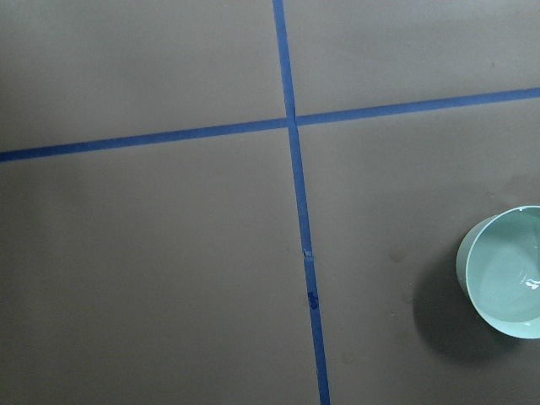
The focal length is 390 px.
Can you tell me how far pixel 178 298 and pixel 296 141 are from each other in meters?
0.196

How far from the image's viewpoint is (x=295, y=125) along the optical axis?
0.389m

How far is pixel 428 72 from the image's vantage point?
15.25 inches

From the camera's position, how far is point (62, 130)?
1.282 ft

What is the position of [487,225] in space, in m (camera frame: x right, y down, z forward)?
(0.193, 0.019, 0.349)

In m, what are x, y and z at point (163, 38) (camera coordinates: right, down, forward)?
(-0.106, -0.165, 0.388)

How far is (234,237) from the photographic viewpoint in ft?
1.285

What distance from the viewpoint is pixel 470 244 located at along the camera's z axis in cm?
36.3

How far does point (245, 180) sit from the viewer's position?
15.38 inches

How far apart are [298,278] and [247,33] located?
249mm

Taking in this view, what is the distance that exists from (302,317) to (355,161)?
0.540 ft

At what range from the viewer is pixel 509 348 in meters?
0.392

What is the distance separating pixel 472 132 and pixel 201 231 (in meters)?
0.286

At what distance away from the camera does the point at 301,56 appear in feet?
1.273

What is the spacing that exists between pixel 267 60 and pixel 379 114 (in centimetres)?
12.3

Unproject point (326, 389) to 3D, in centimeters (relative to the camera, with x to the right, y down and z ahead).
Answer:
(5.7, 18.5, 39.4)

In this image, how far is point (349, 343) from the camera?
39.3 cm

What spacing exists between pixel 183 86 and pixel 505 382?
0.438 meters
